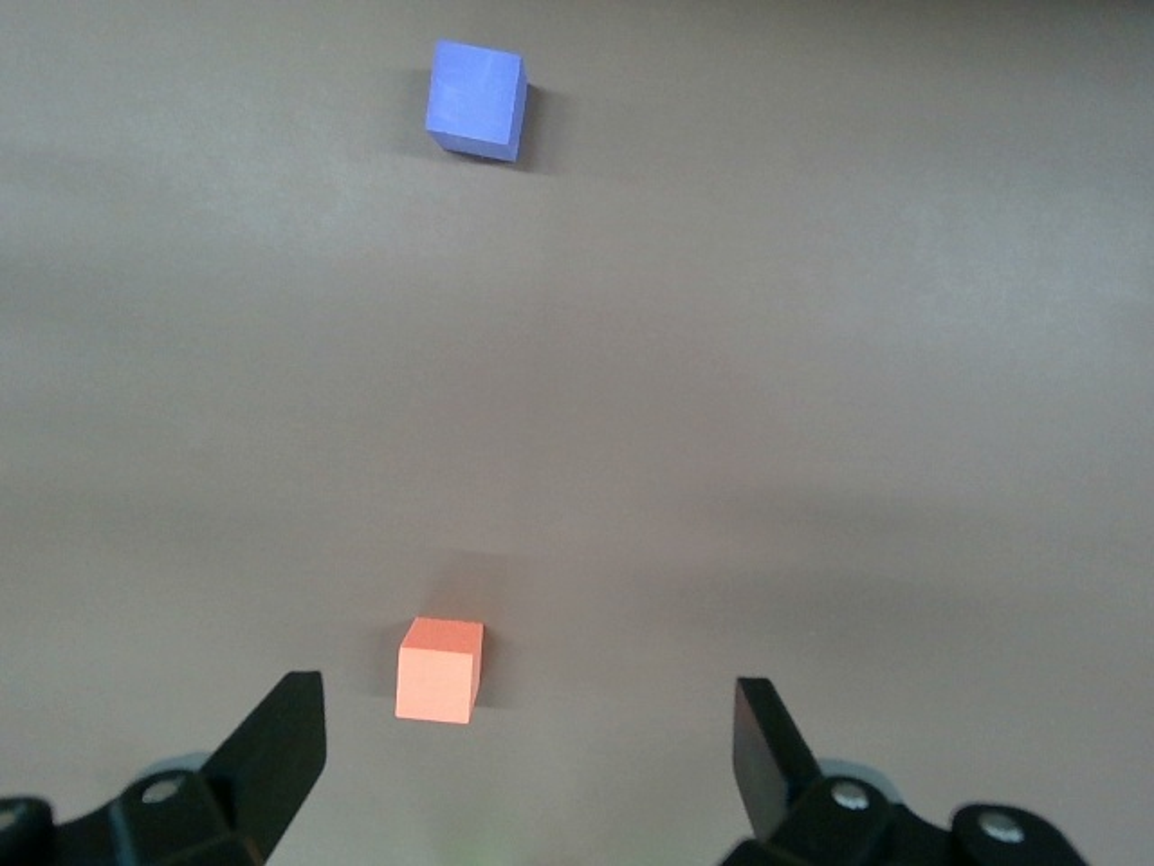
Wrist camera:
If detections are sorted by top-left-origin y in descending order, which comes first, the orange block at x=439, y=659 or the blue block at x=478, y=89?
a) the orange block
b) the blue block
a

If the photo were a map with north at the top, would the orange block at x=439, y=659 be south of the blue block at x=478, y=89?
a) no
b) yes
b

